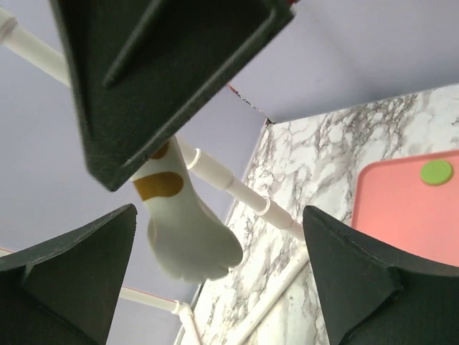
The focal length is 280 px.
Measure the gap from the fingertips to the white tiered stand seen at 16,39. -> Roughly 11.0 in
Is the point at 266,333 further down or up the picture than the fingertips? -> Down
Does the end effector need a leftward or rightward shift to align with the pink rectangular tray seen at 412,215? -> Right
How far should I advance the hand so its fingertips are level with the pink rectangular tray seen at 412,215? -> Roughly 6.3 in
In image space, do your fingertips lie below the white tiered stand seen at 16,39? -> Yes
